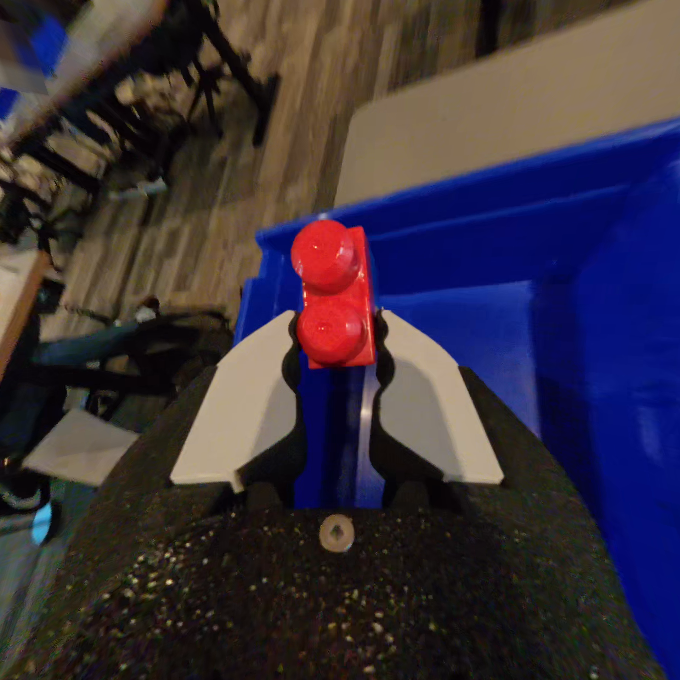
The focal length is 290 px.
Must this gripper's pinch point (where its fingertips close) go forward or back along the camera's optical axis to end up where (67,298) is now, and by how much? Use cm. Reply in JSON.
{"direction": "forward", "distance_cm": 240.0}

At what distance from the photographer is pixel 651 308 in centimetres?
12.3

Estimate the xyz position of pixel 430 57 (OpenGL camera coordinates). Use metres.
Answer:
(0.429, 1.346, -1.359)

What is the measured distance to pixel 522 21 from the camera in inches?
46.71

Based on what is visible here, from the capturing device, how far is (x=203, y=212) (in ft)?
6.318

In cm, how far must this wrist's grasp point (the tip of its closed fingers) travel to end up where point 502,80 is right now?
29.0

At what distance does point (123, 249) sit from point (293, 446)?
2.958 m

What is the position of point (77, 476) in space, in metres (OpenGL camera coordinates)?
(-0.895, -0.467, -0.972)

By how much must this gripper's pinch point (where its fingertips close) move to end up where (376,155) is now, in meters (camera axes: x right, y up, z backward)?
(0.039, 0.185, -0.157)

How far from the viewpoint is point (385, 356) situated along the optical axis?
0.101 meters

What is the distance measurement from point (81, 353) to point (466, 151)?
170.6 centimetres

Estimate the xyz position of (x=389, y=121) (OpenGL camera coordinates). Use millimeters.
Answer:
(53, 234, -305)

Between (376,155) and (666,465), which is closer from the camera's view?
(666,465)

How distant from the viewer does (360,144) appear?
0.316 meters

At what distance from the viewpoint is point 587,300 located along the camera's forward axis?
0.580 ft

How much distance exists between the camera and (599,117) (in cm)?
21.3

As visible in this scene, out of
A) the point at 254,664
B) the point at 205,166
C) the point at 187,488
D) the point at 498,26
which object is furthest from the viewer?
the point at 205,166

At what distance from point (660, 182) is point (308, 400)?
0.220 meters

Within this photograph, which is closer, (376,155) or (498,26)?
(376,155)

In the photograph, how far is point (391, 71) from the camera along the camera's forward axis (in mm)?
1454

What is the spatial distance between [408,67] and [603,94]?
1.669 m

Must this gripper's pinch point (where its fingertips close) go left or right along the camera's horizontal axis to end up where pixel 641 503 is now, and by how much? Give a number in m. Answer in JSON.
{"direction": "right", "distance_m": 0.135}

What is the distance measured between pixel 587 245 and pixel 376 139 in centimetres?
23.9

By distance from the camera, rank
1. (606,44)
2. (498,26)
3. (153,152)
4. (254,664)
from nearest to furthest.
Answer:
(254,664)
(606,44)
(498,26)
(153,152)

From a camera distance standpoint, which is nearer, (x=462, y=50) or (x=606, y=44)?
(x=606, y=44)

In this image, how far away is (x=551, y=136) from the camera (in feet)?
0.740

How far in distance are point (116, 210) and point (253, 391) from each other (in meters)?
3.433
